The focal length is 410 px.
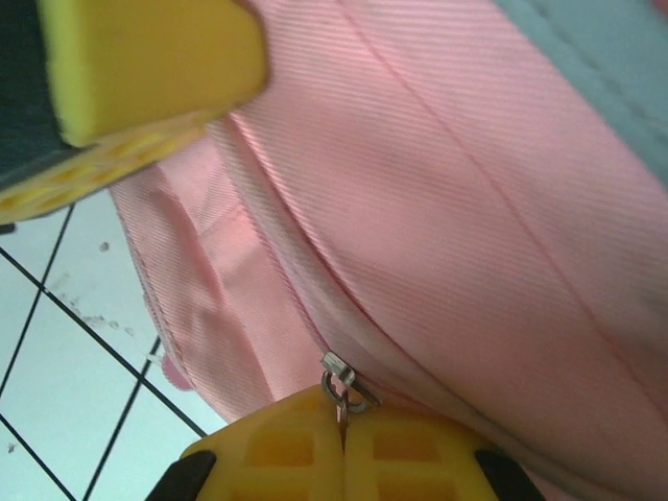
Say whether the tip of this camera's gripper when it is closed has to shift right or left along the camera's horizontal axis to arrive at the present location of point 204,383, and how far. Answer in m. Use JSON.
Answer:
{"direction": "left", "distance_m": 0.039}

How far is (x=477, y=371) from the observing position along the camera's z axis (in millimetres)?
77

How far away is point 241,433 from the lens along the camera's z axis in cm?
6.9

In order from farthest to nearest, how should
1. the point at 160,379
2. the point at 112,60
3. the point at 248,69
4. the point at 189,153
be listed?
the point at 160,379, the point at 189,153, the point at 248,69, the point at 112,60

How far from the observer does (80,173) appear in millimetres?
77

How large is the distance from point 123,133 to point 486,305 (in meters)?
0.07

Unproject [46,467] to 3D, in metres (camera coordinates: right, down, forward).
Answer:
(-0.187, 0.138, 0.266)

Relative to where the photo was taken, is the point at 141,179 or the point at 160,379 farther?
the point at 160,379

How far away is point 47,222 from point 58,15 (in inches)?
9.92

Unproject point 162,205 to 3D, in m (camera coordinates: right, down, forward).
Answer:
(-0.052, -0.015, 0.125)

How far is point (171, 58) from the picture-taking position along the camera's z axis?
0.07 m

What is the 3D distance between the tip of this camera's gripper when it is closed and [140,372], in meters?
0.18

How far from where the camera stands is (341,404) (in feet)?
0.26

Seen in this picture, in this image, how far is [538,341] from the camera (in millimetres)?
73

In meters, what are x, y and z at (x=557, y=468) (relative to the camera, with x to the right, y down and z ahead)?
(0.042, 0.040, 0.076)

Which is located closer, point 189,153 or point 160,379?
point 189,153

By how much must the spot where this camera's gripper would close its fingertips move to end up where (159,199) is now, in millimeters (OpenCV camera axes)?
(-55, -51, 33)

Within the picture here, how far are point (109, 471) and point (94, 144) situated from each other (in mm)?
254

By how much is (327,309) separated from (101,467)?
0.24 m

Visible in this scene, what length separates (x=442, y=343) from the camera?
7.9 cm

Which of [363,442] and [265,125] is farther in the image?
[265,125]

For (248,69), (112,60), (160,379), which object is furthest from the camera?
(160,379)

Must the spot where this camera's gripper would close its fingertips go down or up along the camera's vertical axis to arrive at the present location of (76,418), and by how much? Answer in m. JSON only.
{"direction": "down", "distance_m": 0.067}

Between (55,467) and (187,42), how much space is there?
0.30 metres

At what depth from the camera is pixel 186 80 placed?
0.07 meters

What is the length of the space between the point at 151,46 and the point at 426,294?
6.4 cm

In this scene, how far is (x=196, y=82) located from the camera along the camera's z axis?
0.241 feet
